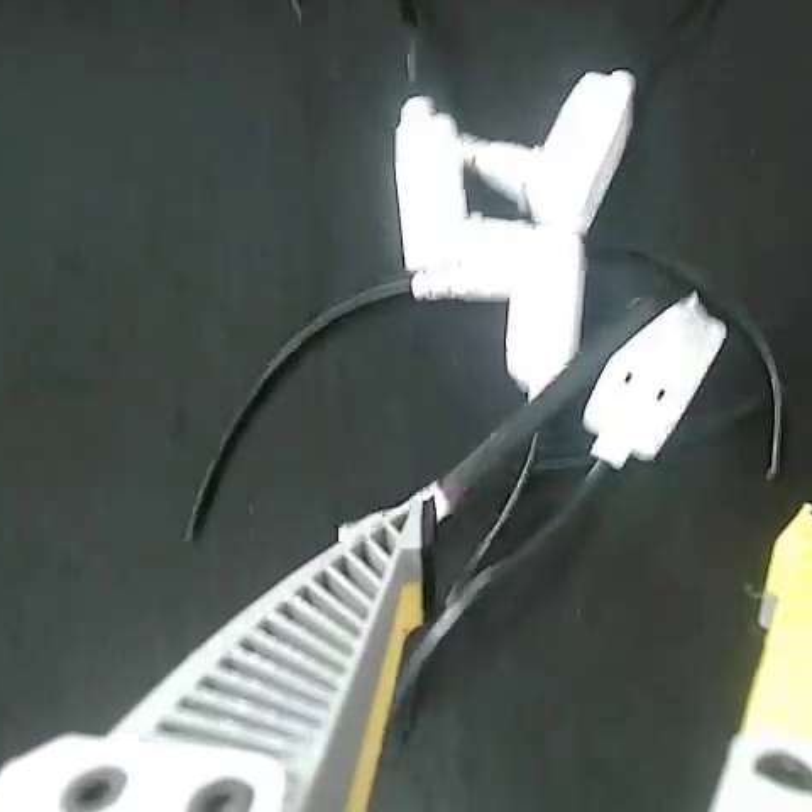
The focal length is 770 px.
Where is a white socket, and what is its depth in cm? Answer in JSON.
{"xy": [653, 381], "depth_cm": 25.2}
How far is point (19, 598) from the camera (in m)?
0.28
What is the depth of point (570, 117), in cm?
26.2
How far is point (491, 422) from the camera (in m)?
0.27
